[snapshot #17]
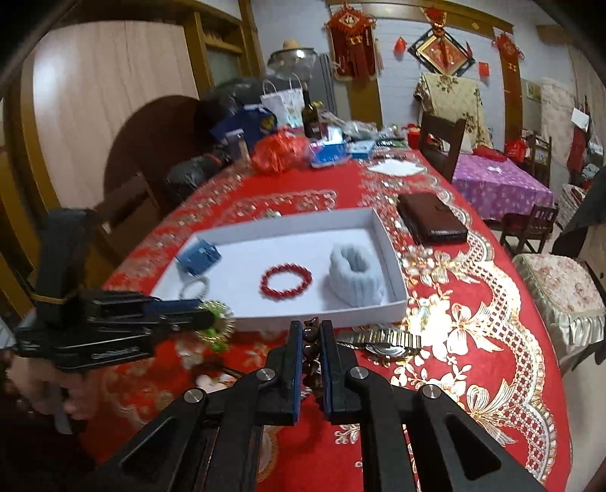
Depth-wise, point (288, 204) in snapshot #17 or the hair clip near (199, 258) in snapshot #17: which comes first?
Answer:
The hair clip near (199, 258) in snapshot #17.
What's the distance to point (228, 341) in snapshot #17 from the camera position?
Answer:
25.4 centimetres.
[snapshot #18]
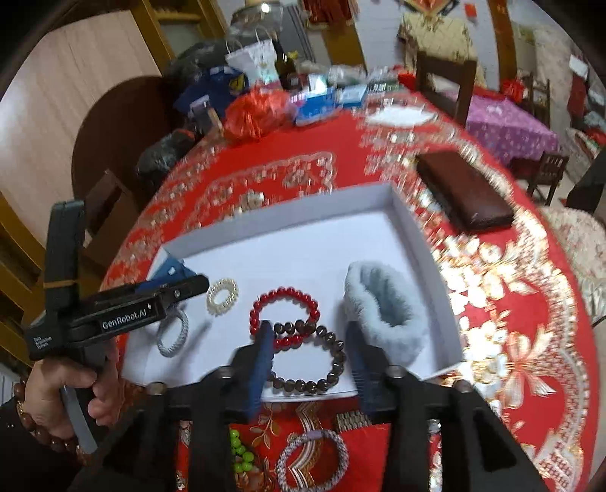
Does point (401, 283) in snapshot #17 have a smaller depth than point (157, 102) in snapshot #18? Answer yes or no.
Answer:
Yes.
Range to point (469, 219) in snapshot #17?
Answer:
35.9 centimetres.
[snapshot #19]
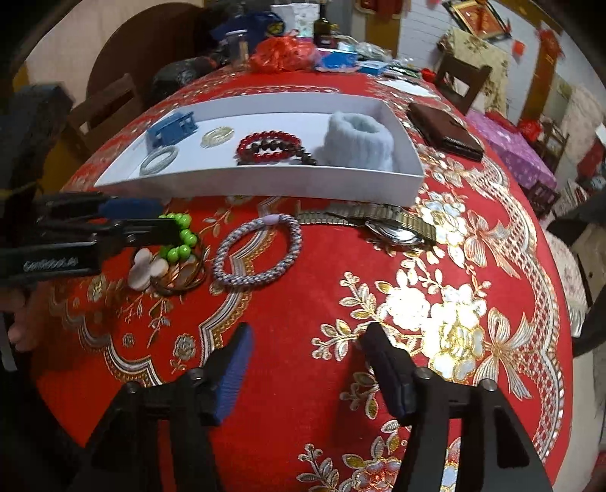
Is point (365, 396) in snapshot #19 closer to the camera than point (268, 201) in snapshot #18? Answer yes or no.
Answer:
Yes.
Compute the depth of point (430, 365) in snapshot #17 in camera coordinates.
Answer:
18.7 centimetres.
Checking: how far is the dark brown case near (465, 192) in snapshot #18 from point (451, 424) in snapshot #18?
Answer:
26.6 centimetres.
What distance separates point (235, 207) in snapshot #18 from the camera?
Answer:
36.9 centimetres.
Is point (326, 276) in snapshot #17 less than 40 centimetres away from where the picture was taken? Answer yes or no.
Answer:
Yes.
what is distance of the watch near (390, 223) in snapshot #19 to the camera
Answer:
15.3 centimetres.
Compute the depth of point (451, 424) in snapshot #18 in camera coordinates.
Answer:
5.5 centimetres.
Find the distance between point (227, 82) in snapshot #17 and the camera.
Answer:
111.2 centimetres.
